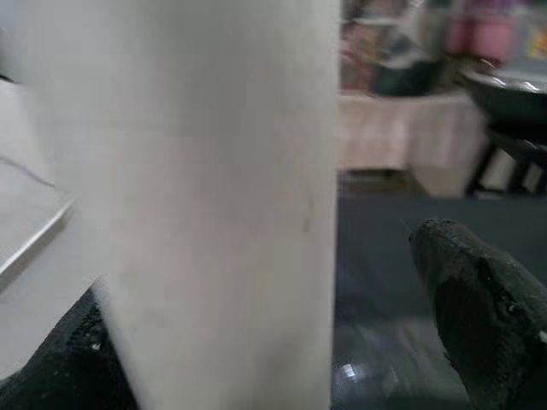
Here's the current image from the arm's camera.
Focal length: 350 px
Relative to the camera, point (490, 319) sits at a depth of 2.5 inches.
The camera depth at point (432, 137) is 41.1 inches.
From where the picture was taken, point (418, 70) is about 36.6 inches away.
Measured from the camera, point (373, 155) is 42.4 inches away.
In the depth comparison of point (388, 158) and point (367, 361), the closer one is point (367, 361).
In this image, the depth of point (386, 78) is roughly 37.0 inches.
The distance from point (388, 158) to point (418, 70) is 10.6 inches.
The distance from point (490, 319) to point (386, 78) is 38.7 inches.
